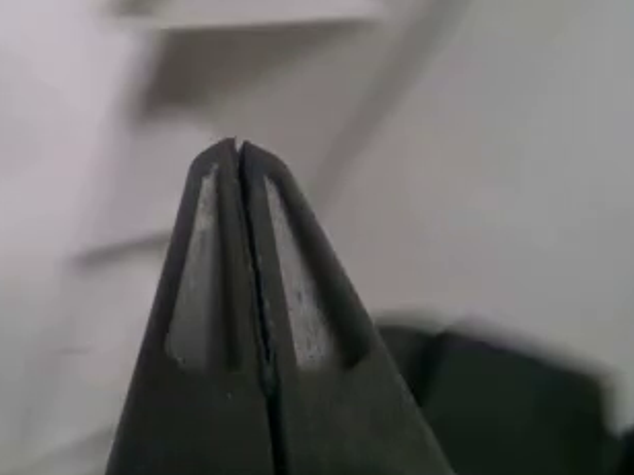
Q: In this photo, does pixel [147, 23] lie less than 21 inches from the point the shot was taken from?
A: yep
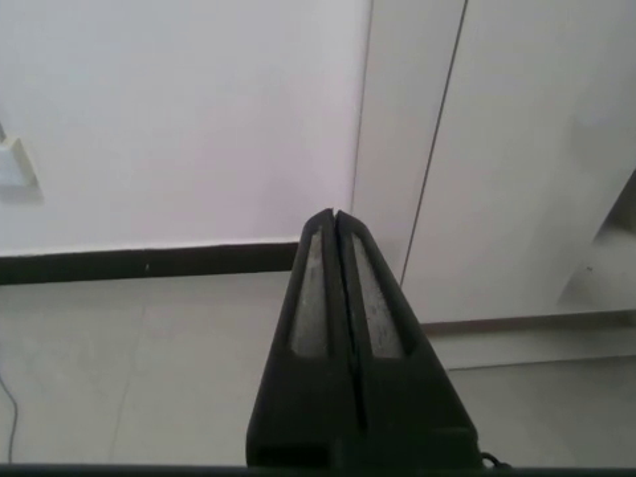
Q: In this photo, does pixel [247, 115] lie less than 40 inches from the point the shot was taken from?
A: yep
